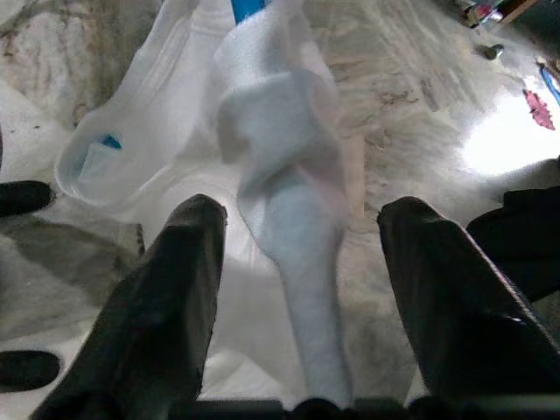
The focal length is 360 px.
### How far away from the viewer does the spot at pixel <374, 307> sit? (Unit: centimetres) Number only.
102.6

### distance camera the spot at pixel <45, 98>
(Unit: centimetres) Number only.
81.4

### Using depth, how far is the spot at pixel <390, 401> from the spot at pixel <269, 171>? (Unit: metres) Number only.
0.066

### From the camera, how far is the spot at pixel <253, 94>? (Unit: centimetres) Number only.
10.6

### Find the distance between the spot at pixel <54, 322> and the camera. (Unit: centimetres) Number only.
67.0

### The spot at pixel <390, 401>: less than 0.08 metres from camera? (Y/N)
Y

